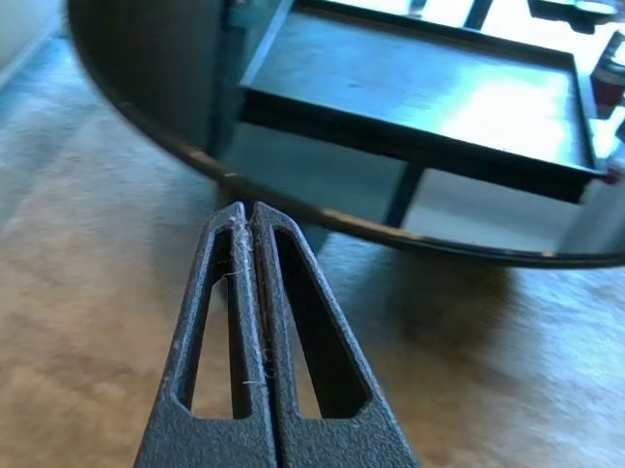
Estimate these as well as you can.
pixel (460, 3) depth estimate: 37.4 inches.
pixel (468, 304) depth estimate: 44.8 inches.
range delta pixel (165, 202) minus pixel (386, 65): 16.2 inches.
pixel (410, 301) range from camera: 44.0 inches.
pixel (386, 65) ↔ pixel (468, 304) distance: 20.4 inches.
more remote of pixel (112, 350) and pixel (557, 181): Pixel (112, 350).
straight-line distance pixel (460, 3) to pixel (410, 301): 18.5 inches.
